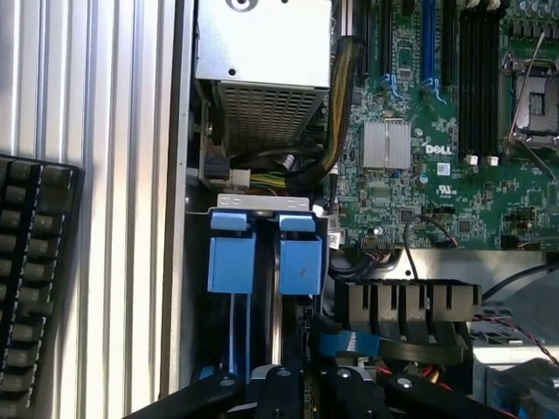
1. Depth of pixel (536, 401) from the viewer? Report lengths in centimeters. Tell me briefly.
Measured from the camera, pixel (536, 401) is 19.1 centimeters away.
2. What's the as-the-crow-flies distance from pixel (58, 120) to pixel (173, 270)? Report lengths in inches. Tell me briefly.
The Euclidean distance from pixel (58, 120) to pixel (173, 270) measures 9.6 inches.
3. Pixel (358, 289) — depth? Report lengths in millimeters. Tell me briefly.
Relative to the camera, pixel (358, 289) sits at a depth of 231 millimeters.
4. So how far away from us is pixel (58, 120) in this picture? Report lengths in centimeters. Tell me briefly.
The z-distance from the camera to pixel (58, 120) is 30.4 centimeters.
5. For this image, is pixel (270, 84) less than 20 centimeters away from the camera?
yes
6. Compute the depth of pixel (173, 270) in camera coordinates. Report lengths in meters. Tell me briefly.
Seen from the camera, pixel (173, 270) lies at a depth of 0.145 meters.
